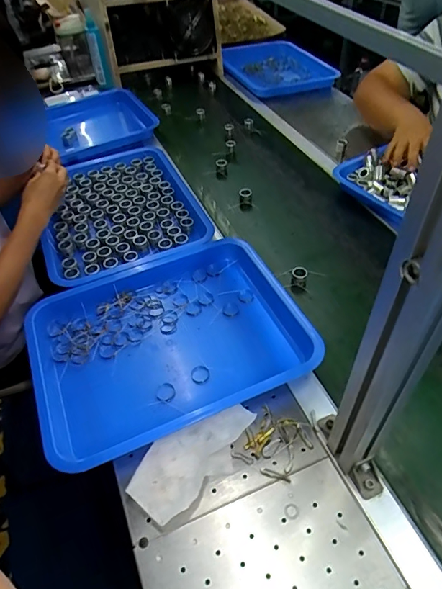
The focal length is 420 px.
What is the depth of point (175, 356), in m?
0.590
